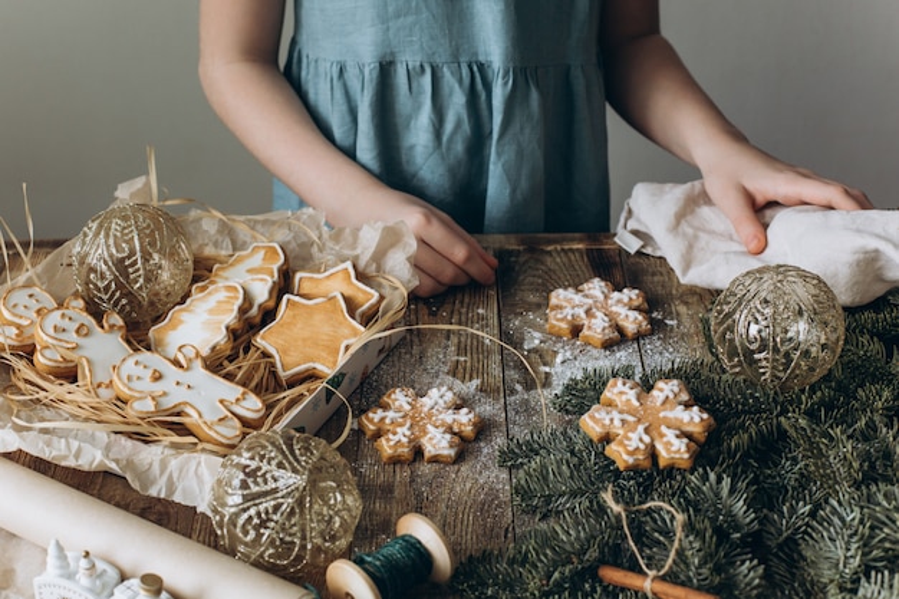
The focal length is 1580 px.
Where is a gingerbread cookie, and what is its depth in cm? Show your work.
Pixel: (187, 395)
Edges: (117, 368), (260, 423)
Apparent size = √((260 − 117)² + (423 − 368)²) = 153 px
Actual size ≈ 8.8 cm
Distance from the camera = focal length × actual size ÷ apparent size = 1580 × 8.8 ÷ 153 = 90.9 cm
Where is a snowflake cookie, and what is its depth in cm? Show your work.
Pixel: (648, 424)
Edges: (580, 417), (714, 427)
Apparent size = √((714 − 580)² + (427 − 417)²) = 134 px
Actual size ≈ 7.4 cm
Distance from the camera = focal length × actual size ÷ apparent size = 1580 × 7.4 ÷ 134 = 87.3 cm
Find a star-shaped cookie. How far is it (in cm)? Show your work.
Pixel: (309, 336)
Edges: (270, 355), (351, 316)
Apparent size = √((351 − 270)² + (355 − 316)²) = 90 px
Actual size ≈ 5.5 cm
Distance from the camera = focal length × actual size ÷ apparent size = 1580 × 5.5 ÷ 90 = 96.6 cm
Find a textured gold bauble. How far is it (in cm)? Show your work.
Pixel: (285, 503)
Edges: (221, 464), (348, 543)
Apparent size = √((348 − 221)² + (543 − 464)²) = 150 px
Actual size ≈ 7.6 cm
Distance from the camera = focal length × actual size ÷ apparent size = 1580 × 7.6 ÷ 150 = 80.1 cm
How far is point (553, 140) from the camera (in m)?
1.252
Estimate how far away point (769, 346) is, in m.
0.900
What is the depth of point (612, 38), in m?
1.281
